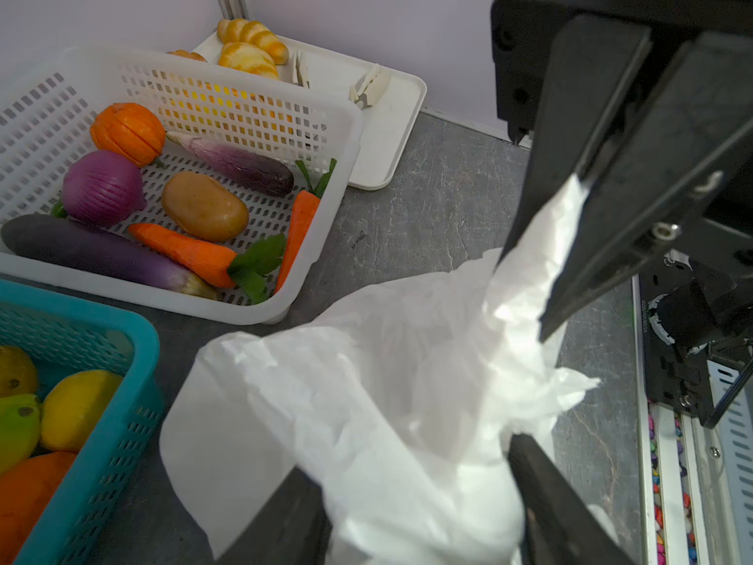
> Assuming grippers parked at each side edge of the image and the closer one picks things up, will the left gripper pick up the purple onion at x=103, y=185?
Yes.
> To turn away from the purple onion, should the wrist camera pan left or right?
Right.
